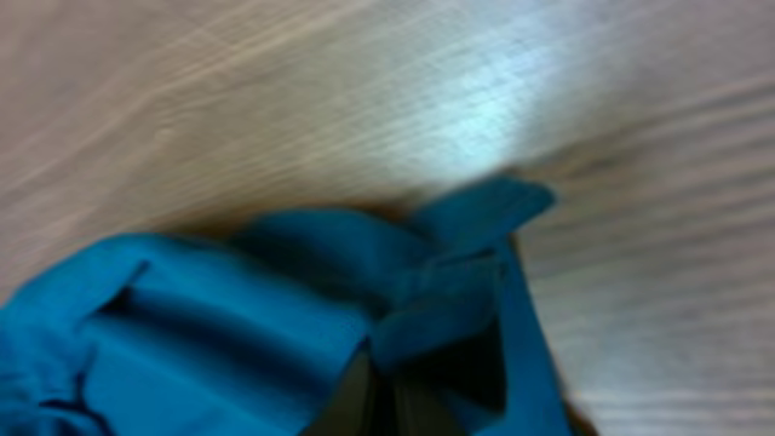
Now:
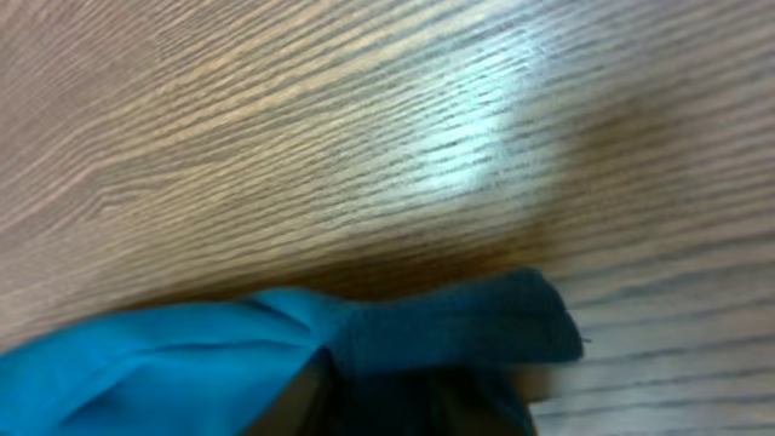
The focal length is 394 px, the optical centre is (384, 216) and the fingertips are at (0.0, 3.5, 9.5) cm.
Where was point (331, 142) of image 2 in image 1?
[363, 57]
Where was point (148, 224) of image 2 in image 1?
[199, 142]
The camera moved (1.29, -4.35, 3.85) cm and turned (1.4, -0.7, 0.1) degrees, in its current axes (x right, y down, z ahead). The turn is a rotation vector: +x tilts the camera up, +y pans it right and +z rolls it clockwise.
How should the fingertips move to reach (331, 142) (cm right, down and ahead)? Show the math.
Match in image 1: (363, 57)
Lens distortion: small
With the camera's turn undone = (363, 57) rotated by (-1.4, 0.7, -0.1) degrees = (368, 68)
Disparity in y = 68 - 142 = -74 px
Pixels from centre = 68 - 216 = -148 px
Depth = (focal length · move down - pixels from centre · move ahead) / disparity = (394 · (-4.35) - (-148) · 3.85) / (-74) = (-1713.9 - (-569.8)) / (-74) = -1144.1 / (-74) = 15.5 cm
Right of the camera = (x - centre x) · depth / focal length = (331 - 384) · 15.5 / 394 = -2.1 cm
Down from the camera = (y - centre y) · depth / focal length = (142 - 216) · 15.5 / 394 = -2.9 cm
Offset = (right, down, depth) - fingertips = (-2.1, -2.9, 15.5) - (0.0, 3.5, 9.5) = (-2.1, -6.4, 6.0) cm
Between the fingers? no
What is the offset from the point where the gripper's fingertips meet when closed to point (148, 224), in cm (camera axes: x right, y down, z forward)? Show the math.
Match in image 1: (199, 142)
Lens distortion: small
With the camera's turn undone = (199, 142) rotated by (-1.4, 0.7, -0.1) degrees = (205, 153)
Disparity in y = 153 - 224 = -71 px
Pixels from centre = 153 - 216 = -63 px
Depth = (focal length · move down - pixels from centre · move ahead) / disparity = (394 · (-4.35) - (-63) · 3.85) / (-71) = (-1713.9 - (-242.55)) / (-71) = -1471.35 / (-71) = 20.7 cm
Right of the camera = (x - centre x) · depth / focal length = (148 - 384) · 20.7 / 394 = -12.4 cm
Down from the camera = (y - centre y) · depth / focal length = (224 - 216) · 20.7 / 394 = 0.4 cm
Offset = (right, down, depth) - fingertips = (-12.4, 0.4, 20.7) - (0.0, 3.5, 9.5) = (-12.4, -3.1, 11.2) cm
Between the fingers? no
